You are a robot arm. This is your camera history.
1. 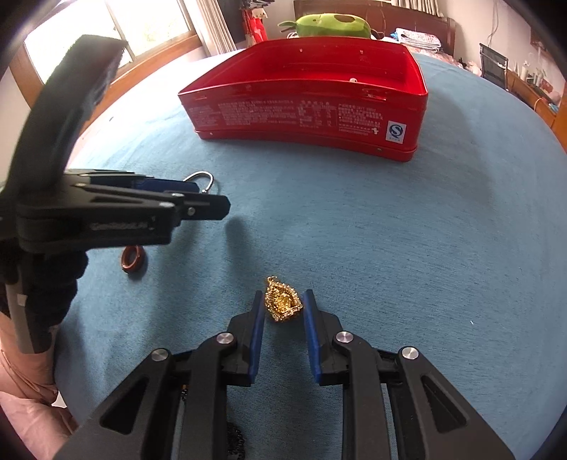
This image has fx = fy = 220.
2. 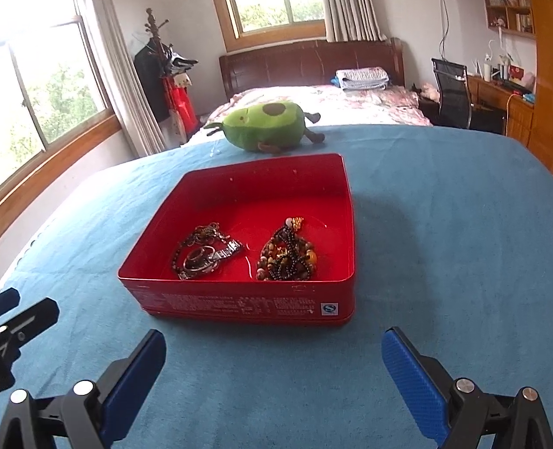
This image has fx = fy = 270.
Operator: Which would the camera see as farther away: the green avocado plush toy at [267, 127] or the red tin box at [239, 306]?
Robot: the green avocado plush toy
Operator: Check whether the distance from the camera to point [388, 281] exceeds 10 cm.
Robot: yes
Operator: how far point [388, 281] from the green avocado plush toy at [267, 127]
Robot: ~40.1 cm
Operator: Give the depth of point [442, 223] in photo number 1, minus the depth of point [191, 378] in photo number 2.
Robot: -8.8 cm
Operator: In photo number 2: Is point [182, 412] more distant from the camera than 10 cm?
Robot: yes
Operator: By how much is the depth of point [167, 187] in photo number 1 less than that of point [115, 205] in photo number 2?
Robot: 40.6 cm
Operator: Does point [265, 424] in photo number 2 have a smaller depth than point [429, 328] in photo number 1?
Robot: no
